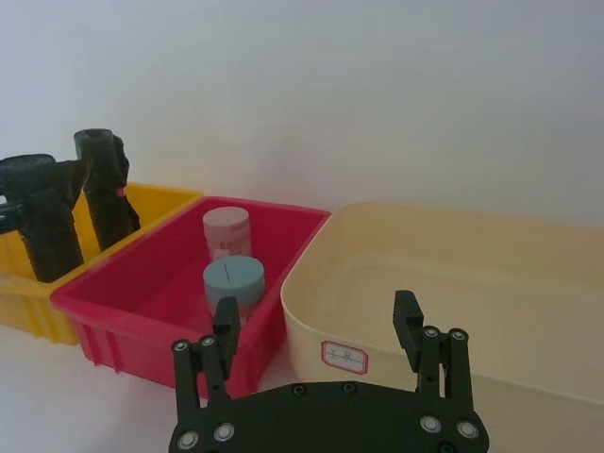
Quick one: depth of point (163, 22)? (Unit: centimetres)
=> 49.2 cm
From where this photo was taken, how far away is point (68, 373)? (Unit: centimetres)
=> 31.5 cm
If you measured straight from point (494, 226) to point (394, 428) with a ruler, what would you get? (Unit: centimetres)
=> 37.3 cm
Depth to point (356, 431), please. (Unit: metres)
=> 0.101 m
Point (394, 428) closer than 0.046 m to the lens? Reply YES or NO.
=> NO
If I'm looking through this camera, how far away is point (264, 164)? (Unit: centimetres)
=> 53.5 cm
